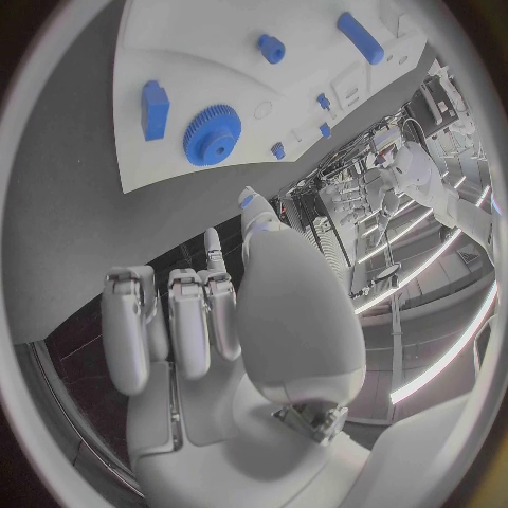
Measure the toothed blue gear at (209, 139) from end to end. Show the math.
Real size ≈ 5.8 cm
Endpoints: (193, 164), (231, 107)
Size in pixels = sqrt((231 - 193)^2 + (164 - 107)^2) = 69 px
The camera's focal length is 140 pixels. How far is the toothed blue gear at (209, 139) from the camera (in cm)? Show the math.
Distance = focal length * real size / size in pixels = 140 * 5.8 / 69 = 11.8 cm
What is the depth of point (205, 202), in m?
0.279
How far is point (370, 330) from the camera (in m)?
2.359
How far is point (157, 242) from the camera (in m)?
0.284
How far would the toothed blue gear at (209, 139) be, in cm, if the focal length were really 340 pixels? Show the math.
Distance = focal length * real size / size in pixels = 340 * 5.8 / 69 = 28.6 cm
